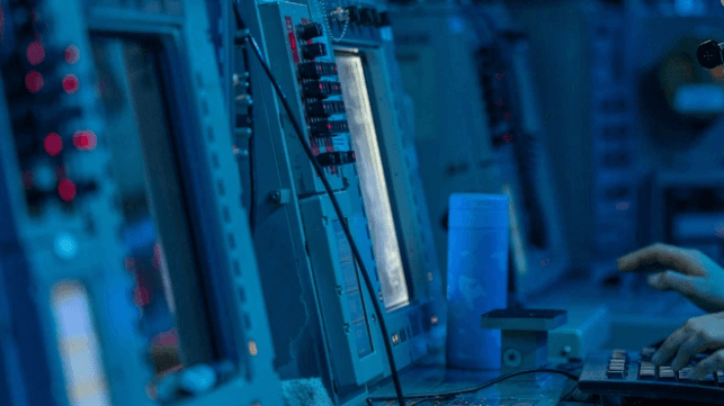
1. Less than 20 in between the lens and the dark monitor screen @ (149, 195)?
No
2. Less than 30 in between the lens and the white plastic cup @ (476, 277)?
No
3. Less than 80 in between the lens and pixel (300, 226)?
Yes
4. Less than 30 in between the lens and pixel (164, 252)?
No
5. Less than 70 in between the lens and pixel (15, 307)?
Yes
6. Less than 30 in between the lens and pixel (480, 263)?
No
